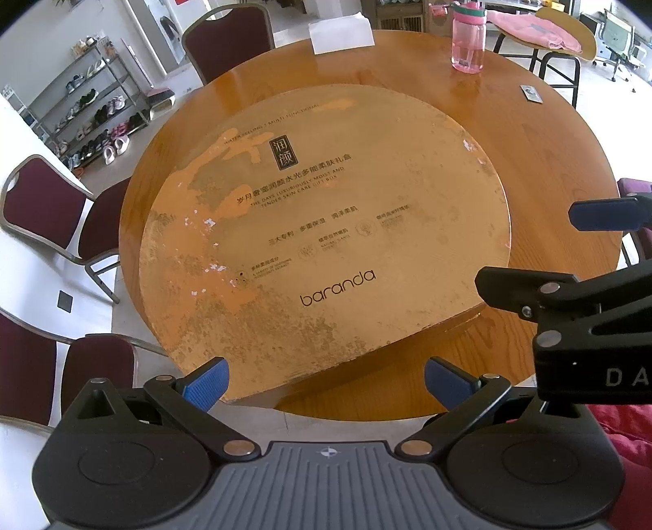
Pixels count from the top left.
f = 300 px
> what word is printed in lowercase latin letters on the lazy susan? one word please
baranda
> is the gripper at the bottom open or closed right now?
it's open, with a clear gap between the two blue-tipped fingers.
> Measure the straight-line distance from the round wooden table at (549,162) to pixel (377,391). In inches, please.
17.0 in
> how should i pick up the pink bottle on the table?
grip it gently around the body and keep it upright in case there's liquid inside.
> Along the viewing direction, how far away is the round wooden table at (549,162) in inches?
14.1 in
